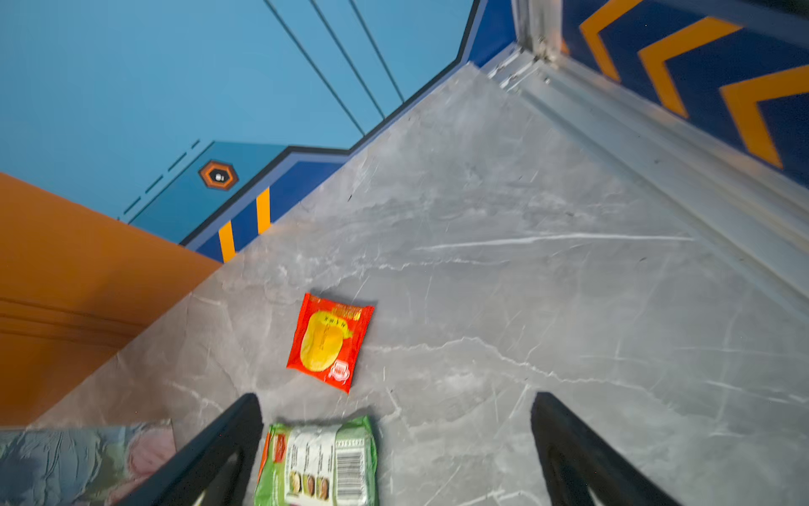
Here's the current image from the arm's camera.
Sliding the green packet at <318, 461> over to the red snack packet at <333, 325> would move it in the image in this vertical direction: up.
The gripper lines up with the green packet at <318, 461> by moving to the left.
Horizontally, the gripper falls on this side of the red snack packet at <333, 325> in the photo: right
